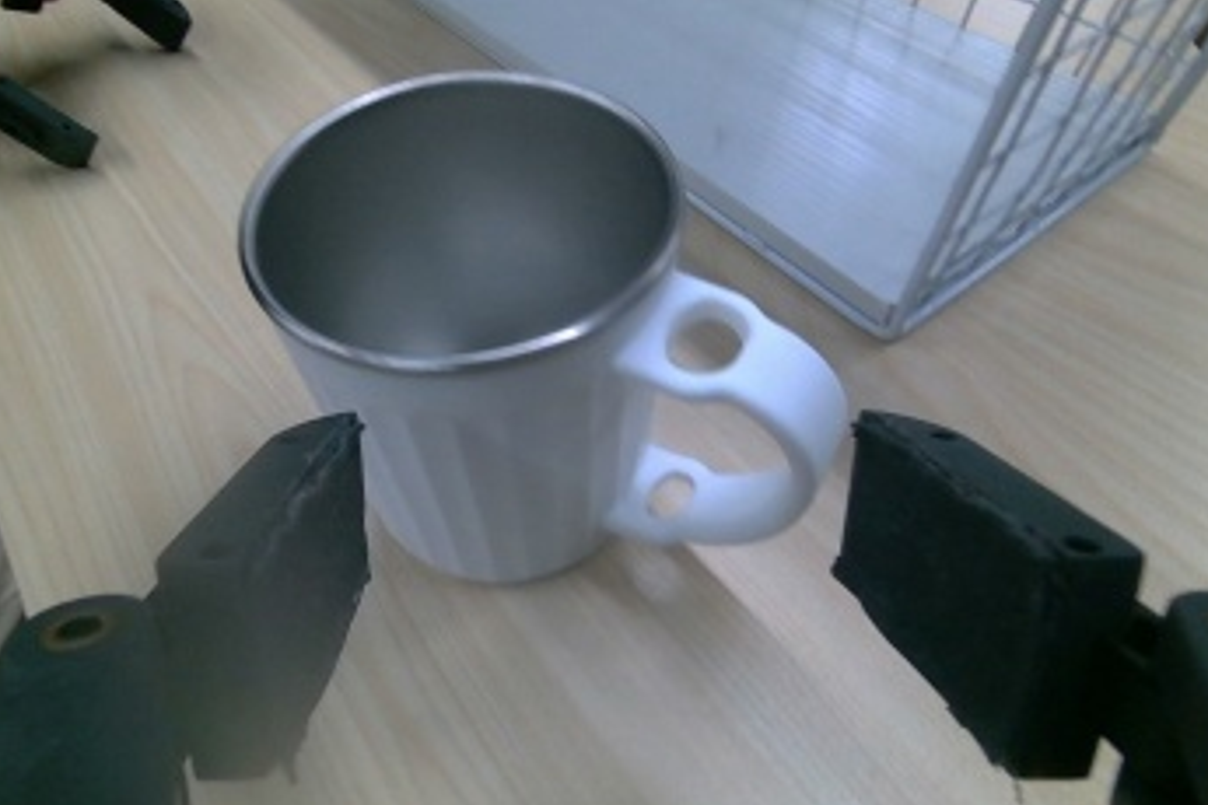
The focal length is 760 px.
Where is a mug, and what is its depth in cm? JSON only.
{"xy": [474, 292], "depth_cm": 19.6}
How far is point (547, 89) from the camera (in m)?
0.17
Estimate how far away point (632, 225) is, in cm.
17.0
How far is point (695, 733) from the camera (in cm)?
18.2
